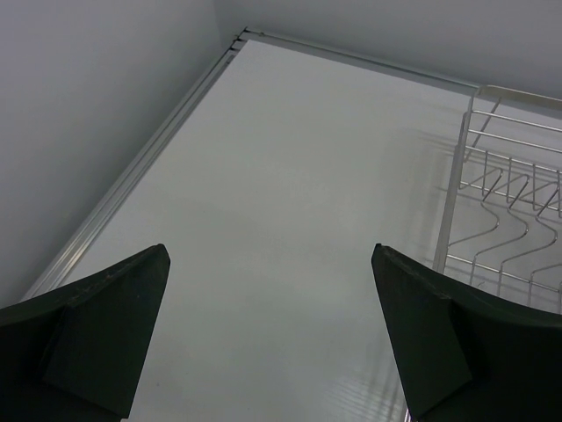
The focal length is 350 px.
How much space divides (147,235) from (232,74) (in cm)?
32.1

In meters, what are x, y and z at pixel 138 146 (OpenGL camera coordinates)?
(-0.254, 0.113, -0.597)

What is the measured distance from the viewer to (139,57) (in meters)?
0.539

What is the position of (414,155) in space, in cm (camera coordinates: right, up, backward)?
(18.7, 8.1, -49.6)

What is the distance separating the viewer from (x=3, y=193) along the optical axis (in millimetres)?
417

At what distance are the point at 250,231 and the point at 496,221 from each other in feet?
1.036

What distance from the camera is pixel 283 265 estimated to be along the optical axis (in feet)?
1.365

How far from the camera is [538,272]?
402 mm

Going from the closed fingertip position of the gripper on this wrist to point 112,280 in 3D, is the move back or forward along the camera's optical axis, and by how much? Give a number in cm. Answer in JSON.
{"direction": "back", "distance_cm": 4.5}

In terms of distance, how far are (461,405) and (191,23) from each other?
0.703 m

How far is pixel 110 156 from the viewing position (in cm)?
54.9

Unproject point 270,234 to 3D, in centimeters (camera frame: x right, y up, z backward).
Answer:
(-1.8, -2.9, -43.8)

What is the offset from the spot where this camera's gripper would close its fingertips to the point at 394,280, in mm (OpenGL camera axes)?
(46, -6, 26)

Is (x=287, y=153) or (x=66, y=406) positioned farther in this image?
(x=287, y=153)

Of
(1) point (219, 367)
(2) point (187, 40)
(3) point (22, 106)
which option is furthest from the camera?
(2) point (187, 40)

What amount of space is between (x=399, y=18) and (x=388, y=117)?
17.2cm

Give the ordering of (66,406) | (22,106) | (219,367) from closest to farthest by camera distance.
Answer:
(66,406) → (219,367) → (22,106)

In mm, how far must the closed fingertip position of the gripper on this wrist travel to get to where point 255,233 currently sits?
292

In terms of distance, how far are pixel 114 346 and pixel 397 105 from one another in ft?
1.783

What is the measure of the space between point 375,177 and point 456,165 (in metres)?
0.106

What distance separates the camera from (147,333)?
0.130 m

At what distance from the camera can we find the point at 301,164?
493 mm

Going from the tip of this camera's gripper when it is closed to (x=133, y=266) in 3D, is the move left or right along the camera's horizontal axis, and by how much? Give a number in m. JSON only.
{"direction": "left", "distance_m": 0.045}

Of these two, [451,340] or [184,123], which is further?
[184,123]

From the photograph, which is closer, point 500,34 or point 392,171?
point 392,171

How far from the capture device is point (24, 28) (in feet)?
1.246

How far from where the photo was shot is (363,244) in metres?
0.428
